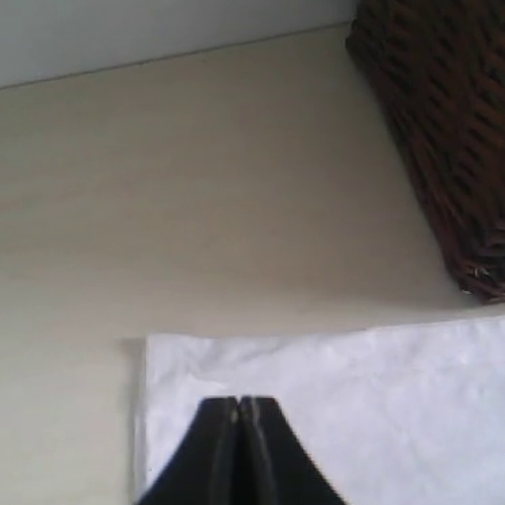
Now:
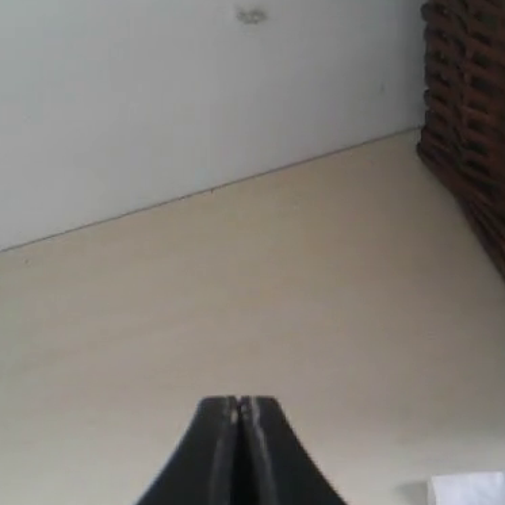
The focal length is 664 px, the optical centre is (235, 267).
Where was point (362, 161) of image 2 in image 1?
[292, 49]
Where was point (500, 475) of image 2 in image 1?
[381, 340]
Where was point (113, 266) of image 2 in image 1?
[38, 129]
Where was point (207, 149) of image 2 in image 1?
[141, 18]
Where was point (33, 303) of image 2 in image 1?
out of view
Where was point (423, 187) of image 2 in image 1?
[347, 80]
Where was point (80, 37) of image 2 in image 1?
out of view
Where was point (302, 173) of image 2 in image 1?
[234, 56]
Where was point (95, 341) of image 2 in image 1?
[18, 201]
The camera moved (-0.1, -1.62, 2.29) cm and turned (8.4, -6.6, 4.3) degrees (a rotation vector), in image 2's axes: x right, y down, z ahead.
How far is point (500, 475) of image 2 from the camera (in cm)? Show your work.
In image 1: (381, 340)
Lens distortion: small
With the camera's turn undone = (381, 340) rotated by (-8.4, 6.6, -4.3) degrees = (478, 430)
Parallax in y = 430 - 475 = -45 px
Pixels from centre = 430 - 267 = 163 px
Depth = (focal length × move down - pixels from centre × move ahead) / parallax = (664 × (-1.62) - 163 × 2.29) / (-45) = (-1075.68 - 373.27) / (-45) = -1448.95 / (-45) = 32.2 cm
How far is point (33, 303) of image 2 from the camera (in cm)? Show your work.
In image 1: out of view, so can't triangulate
Depth by eye ≈ 44.4 cm
